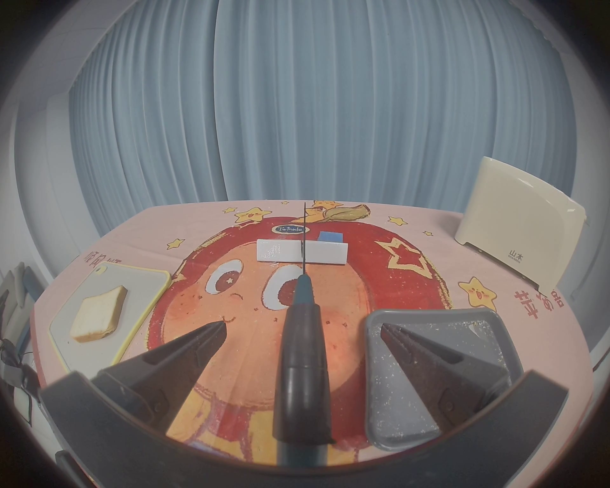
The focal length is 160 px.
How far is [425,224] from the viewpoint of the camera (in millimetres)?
298

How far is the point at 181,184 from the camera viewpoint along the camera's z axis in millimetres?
977

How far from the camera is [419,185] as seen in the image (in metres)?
0.799

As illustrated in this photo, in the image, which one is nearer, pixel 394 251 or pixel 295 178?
pixel 394 251

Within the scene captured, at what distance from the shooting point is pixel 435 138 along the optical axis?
635 millimetres

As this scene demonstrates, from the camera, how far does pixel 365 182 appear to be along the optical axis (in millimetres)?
810

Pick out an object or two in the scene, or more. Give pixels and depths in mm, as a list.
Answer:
- little blue block [331,236]: 263 mm
- small white rectangular block [276,251]: 210 mm

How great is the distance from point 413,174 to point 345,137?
0.414 m

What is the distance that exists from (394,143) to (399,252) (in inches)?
30.36

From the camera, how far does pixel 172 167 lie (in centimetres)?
90.1

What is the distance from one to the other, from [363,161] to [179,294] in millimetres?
884

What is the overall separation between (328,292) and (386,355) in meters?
0.083

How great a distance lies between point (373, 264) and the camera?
0.667 ft

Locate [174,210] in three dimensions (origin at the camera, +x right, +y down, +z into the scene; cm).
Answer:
(-40.5, -10.4, 42.7)

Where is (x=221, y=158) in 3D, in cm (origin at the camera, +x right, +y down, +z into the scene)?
(-46.3, -47.6, 79.7)

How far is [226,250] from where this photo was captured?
241 millimetres

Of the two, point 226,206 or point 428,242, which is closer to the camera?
point 428,242

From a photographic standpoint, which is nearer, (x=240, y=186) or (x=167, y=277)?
(x=167, y=277)
